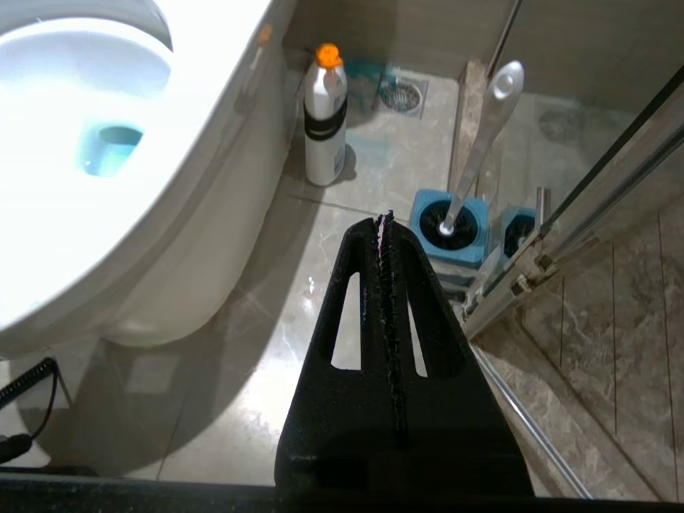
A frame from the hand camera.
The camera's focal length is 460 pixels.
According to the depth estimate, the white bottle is 62.1 cm from the camera.
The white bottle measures 6.1 cm across.
